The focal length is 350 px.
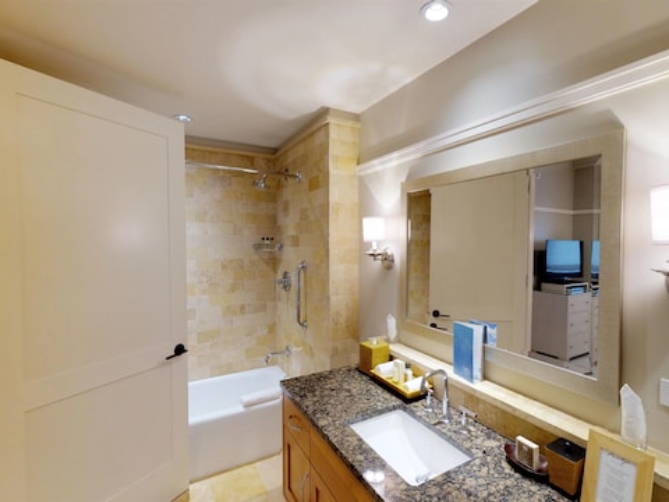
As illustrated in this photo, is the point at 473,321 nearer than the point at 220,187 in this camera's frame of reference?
Yes

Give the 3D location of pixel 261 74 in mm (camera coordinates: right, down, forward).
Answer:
(-415, -1039, 2113)

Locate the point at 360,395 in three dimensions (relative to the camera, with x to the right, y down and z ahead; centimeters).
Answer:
(15, 77, 184)

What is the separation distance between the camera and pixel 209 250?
3.65 metres

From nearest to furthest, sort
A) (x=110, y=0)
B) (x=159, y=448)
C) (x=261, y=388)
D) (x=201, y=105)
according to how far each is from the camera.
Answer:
(x=110, y=0) → (x=159, y=448) → (x=201, y=105) → (x=261, y=388)

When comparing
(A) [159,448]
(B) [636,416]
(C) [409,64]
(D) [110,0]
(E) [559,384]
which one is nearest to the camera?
(B) [636,416]

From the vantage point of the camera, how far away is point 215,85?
2305 millimetres

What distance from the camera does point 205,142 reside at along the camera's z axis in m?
3.52

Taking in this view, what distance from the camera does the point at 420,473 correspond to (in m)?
1.51

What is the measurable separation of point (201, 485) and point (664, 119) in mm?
3207

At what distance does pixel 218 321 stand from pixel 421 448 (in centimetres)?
265

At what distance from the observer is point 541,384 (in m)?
1.35

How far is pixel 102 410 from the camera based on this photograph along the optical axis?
1996 millimetres

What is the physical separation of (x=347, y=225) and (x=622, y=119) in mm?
1828

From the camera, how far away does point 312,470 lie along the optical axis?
64.8 inches

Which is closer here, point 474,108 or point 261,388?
point 474,108

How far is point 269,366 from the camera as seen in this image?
3.91m

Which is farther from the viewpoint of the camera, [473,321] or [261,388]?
[261,388]

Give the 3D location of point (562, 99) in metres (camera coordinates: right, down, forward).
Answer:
(0.87, -0.58, 1.23)

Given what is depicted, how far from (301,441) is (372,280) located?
45.3 inches

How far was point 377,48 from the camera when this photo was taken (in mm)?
1762

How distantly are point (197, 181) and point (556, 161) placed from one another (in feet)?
10.5

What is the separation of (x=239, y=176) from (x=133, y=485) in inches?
105
